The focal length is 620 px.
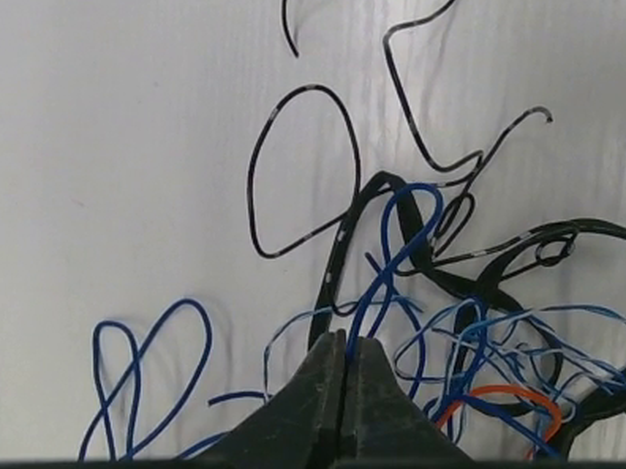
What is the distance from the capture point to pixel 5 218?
0.777 ft

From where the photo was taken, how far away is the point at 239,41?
21.7 cm

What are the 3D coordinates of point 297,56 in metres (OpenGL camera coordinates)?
(-0.005, 0.059, -0.212)

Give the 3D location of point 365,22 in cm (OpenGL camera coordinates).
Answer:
(1.8, 6.9, -20.7)

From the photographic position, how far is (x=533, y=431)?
18.4 centimetres

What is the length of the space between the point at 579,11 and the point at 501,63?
0.093 ft

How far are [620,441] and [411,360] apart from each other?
0.230 feet

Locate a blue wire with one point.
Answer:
(380, 270)

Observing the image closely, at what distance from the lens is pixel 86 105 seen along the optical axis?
23.0 cm

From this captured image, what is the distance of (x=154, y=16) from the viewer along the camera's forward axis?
8.87 inches

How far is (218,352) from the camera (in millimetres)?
214

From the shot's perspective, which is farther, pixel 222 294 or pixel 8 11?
pixel 8 11

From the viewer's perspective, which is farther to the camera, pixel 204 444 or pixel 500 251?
pixel 204 444

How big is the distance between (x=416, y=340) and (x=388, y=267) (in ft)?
0.083

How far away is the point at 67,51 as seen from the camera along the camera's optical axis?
233 mm

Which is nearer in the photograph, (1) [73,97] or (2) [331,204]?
(2) [331,204]

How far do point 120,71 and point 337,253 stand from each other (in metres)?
0.101

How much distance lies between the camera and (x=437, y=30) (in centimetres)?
20.1

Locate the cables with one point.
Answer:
[481,349]
